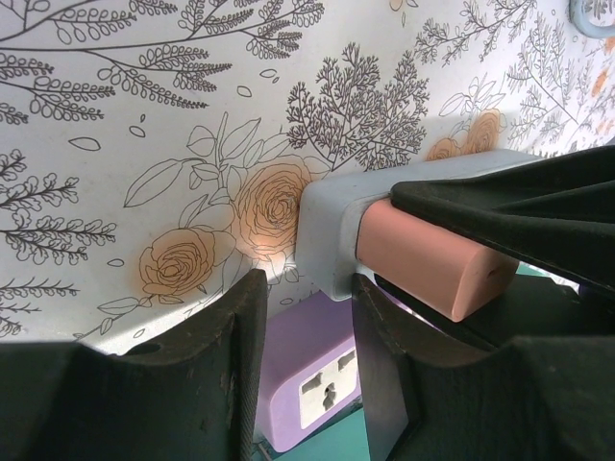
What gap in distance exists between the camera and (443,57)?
171mm

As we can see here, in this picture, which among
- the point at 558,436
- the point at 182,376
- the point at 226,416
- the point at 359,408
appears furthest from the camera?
the point at 359,408

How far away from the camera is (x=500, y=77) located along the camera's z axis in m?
0.208

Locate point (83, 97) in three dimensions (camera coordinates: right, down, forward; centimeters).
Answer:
(-5.4, -3.3, 9.2)

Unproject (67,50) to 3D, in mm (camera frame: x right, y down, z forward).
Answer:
(-55, -42, 86)

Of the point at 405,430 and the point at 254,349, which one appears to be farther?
the point at 254,349

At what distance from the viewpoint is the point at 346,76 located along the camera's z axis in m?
0.140

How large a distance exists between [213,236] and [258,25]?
69 millimetres

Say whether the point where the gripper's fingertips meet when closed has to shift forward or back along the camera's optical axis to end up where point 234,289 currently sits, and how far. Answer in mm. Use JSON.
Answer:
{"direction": "back", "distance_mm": 28}

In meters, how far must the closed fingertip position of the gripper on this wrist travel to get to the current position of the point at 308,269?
0.006

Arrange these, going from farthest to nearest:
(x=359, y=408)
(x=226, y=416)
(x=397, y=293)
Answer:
(x=359, y=408) > (x=397, y=293) > (x=226, y=416)

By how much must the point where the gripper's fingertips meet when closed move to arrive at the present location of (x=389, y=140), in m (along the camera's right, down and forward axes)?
(0.038, -0.060, 0.022)

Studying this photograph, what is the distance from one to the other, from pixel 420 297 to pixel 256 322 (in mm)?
53

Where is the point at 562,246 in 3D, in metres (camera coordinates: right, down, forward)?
(0.065, 0.004, 0.093)

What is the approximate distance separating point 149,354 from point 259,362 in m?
0.064

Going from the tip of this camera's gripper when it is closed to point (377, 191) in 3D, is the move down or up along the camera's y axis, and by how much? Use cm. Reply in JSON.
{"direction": "up", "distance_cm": 3.4}

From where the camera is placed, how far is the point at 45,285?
0.104m

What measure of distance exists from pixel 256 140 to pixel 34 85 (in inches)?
2.45

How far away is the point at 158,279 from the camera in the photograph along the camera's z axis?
126 mm

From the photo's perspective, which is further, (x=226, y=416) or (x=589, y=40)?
(x=589, y=40)

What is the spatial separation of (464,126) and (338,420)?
0.194 meters

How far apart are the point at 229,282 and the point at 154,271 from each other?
3.1 centimetres

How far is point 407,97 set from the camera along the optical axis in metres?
0.167

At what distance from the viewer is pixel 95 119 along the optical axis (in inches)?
3.75

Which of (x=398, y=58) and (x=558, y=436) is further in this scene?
(x=398, y=58)

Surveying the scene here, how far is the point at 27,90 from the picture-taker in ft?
0.278

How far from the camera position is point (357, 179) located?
15.5 centimetres
